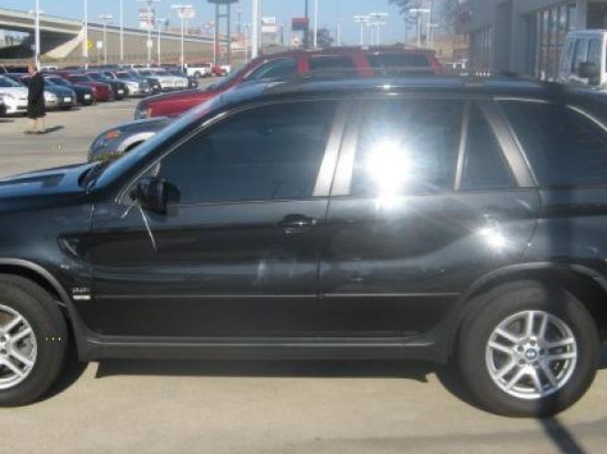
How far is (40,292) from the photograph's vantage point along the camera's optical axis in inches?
218

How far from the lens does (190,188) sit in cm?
554

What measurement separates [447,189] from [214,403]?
1.75m

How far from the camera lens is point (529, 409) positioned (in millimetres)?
5525

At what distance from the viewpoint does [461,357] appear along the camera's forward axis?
18.1ft

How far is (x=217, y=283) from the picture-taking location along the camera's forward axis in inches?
213

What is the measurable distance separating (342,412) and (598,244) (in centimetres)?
163

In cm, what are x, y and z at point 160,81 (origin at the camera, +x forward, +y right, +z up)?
(6053, -826, 843)

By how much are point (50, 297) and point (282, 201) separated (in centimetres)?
135

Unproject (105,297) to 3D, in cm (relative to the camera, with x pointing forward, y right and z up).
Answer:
(549, -105, -37)

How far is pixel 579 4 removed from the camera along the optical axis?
29.8m

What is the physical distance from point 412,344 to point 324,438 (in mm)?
700

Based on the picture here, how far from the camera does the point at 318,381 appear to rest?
20.1 ft

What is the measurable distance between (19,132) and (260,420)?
80.8 feet

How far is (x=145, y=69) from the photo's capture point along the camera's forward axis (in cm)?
6827

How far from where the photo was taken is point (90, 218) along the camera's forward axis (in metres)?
5.50

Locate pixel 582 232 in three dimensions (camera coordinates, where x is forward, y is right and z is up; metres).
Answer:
(5.46, 1.46, -0.03)

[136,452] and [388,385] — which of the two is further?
[388,385]

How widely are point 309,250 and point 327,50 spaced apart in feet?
34.8
